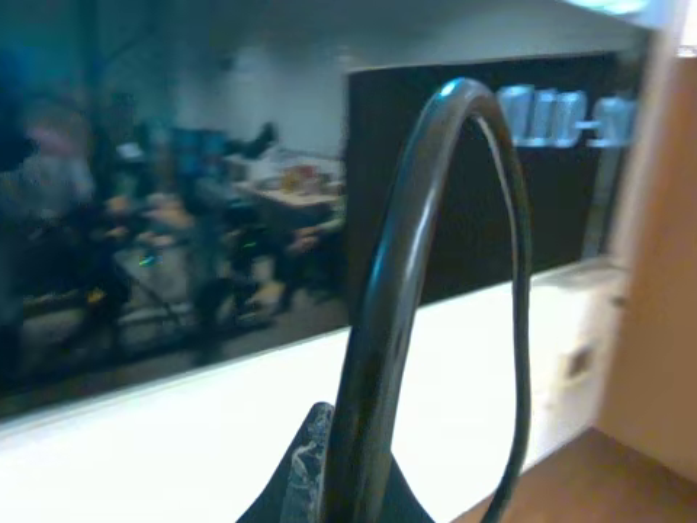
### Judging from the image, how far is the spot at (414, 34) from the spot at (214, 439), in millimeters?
around 485 mm

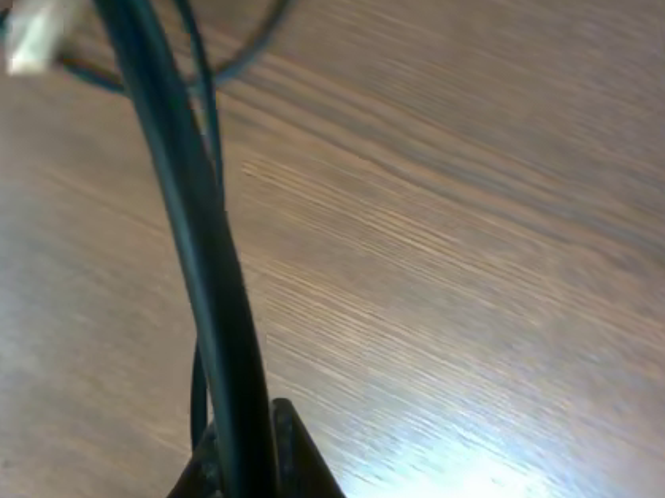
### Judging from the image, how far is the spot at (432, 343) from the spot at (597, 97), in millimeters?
around 138 mm

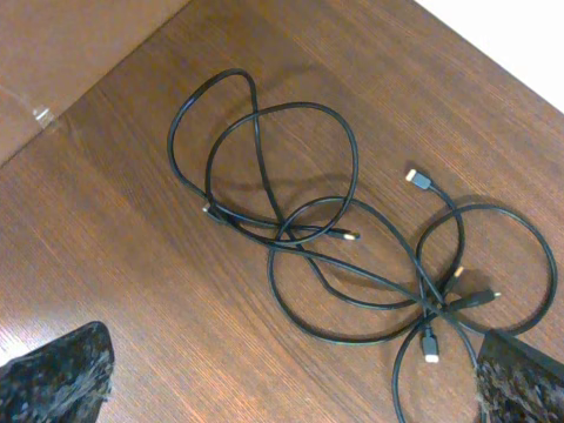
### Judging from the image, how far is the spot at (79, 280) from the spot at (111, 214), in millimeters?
around 79 mm

